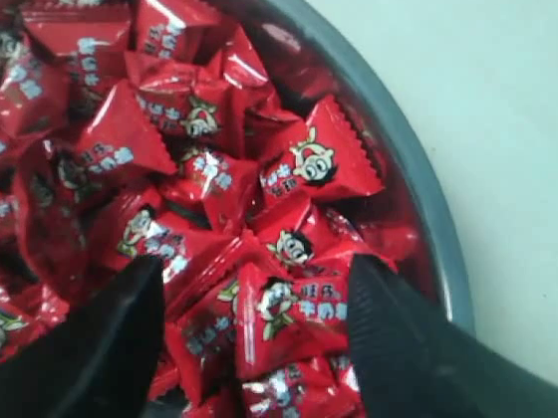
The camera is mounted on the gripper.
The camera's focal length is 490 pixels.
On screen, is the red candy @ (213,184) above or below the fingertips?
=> above
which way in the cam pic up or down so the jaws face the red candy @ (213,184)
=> up
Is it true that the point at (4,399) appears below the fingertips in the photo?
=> yes
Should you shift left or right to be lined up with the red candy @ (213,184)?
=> left
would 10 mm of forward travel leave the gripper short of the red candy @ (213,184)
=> yes
